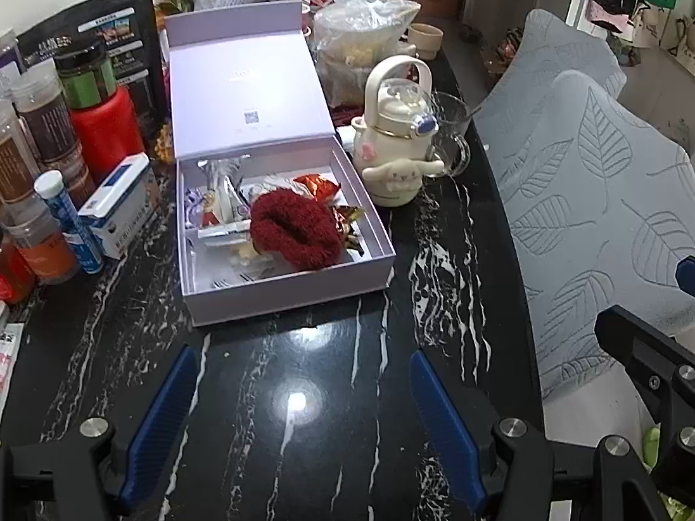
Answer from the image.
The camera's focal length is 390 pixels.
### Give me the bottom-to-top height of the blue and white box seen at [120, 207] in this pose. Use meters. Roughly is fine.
0.08

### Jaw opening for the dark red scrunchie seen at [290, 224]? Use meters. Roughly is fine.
0.06

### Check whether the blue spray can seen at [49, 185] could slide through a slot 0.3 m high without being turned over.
yep

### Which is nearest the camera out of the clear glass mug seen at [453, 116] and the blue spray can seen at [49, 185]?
blue spray can

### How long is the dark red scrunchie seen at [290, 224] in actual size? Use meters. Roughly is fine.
0.10

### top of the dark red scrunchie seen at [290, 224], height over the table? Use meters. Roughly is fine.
0.09

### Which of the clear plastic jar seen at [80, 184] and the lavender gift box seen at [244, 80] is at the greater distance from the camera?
lavender gift box

